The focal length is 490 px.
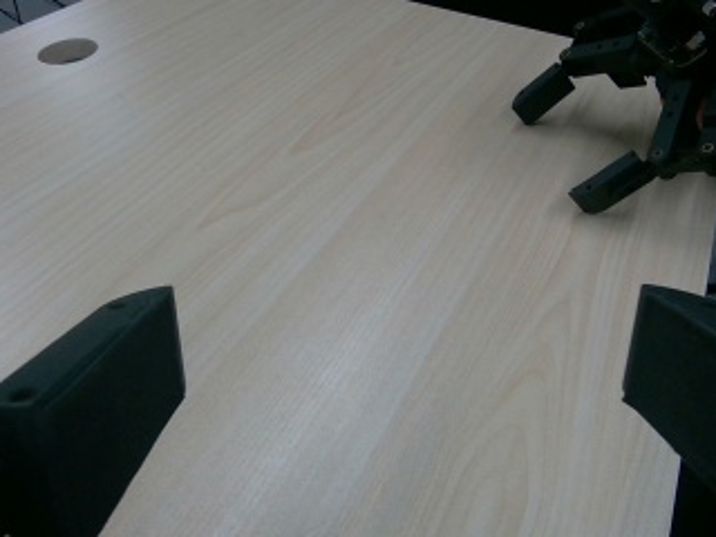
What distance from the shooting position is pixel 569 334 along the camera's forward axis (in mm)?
234

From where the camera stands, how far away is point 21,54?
430mm

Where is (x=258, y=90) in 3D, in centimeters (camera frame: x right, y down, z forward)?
(-7.9, -14.1, 38.5)

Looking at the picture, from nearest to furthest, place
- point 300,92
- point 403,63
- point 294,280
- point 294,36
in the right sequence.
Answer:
point 294,280, point 300,92, point 403,63, point 294,36

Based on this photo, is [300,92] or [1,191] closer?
[1,191]

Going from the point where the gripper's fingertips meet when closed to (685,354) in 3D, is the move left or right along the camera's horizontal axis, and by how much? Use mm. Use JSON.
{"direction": "right", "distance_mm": 42}

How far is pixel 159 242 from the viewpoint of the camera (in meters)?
0.276

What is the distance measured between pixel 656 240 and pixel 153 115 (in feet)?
1.144

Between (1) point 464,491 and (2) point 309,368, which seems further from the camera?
(2) point 309,368

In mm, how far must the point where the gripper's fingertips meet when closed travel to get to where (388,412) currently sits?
110

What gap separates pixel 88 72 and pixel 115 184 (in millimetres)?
164

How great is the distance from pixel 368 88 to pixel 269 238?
176 millimetres

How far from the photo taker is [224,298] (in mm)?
249

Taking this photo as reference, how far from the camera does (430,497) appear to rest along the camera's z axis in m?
0.186

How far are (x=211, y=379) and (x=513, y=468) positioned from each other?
135 millimetres

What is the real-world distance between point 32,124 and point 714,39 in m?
0.439

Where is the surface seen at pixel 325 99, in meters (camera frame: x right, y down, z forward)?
(-0.025, -0.130, 0.374)

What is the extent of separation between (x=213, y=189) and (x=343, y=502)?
20.3 centimetres

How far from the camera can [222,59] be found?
1.372 feet

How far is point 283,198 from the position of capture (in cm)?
30.0

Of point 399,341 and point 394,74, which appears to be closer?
point 399,341

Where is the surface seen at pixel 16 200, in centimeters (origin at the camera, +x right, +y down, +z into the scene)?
(-21.0, -4.2, 30.0)

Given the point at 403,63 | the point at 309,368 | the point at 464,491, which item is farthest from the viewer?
the point at 403,63

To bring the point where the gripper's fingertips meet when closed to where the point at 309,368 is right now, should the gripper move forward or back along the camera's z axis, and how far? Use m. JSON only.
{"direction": "forward", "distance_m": 0.109}

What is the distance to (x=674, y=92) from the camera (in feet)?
0.864

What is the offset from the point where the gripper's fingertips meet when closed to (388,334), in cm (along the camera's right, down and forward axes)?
(0.3, 2.4, 12.1)

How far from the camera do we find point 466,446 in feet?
0.651
